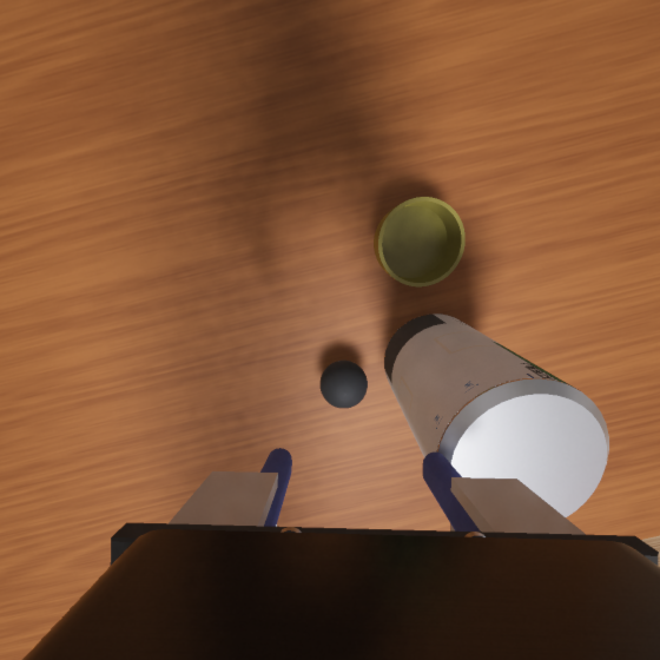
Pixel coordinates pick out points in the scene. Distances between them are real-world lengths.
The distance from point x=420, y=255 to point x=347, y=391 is 97 mm.
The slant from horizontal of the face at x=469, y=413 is 46°.
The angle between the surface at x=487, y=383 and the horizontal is 89°.
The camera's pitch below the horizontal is 76°.
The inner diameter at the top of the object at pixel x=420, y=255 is 45 mm.
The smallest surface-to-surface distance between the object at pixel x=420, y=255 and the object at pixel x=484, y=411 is 23 mm.
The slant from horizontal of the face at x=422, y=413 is 90°.
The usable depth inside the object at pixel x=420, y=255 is 21 mm.
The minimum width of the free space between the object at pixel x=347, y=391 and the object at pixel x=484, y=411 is 14 mm.
